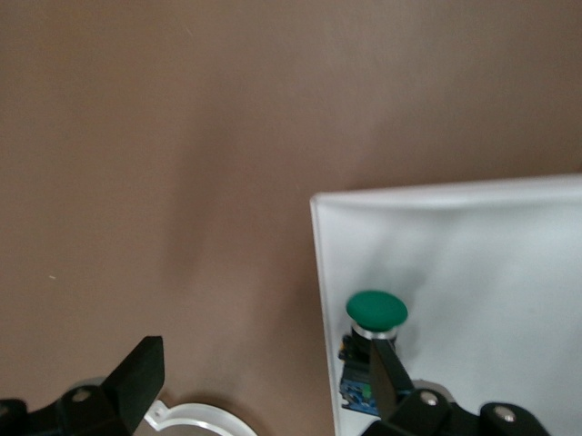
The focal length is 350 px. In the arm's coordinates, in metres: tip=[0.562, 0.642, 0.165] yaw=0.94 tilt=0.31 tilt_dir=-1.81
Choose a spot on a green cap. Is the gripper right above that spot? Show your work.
Green cap: at (376, 311)
Going straight down, the gripper lands at: (331, 245)
Offset right in the picture ≈ 0.044 m
Offset up in the picture ≈ -0.037 m
Picture right, in the arm's axes = (cos(yaw), sin(yaw)) = (cos(0.94), sin(0.94)) = (0.590, 0.808)
Picture up, in the arm's axes = (-sin(yaw), cos(yaw)) = (-0.808, 0.590)
Move = offset right × picture right + offset up × picture up = 0.044 × (0.590, 0.808) + (-0.037) × (-0.808, 0.590) = (0.056, 0.014) m
New position = tip + move = (0.562, 0.642) + (0.056, 0.014) = (0.618, 0.656) m
Length of the move = √(0.056² + 0.014²) = 0.058 m
Lined up (within 0.02 m)? 0.058 ≥ 0.02, so no
